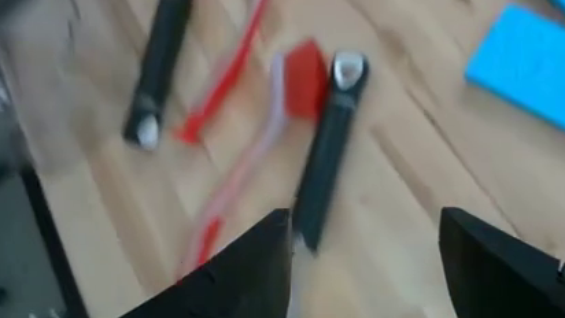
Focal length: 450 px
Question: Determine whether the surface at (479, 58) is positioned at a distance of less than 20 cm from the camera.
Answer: No.

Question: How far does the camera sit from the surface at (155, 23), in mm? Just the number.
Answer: 448

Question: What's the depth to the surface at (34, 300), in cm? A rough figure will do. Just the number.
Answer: 158

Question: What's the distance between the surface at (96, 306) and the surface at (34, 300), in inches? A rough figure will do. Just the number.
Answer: 53

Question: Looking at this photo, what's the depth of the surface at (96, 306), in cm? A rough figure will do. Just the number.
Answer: 44

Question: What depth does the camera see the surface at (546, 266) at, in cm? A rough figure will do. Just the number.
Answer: 7

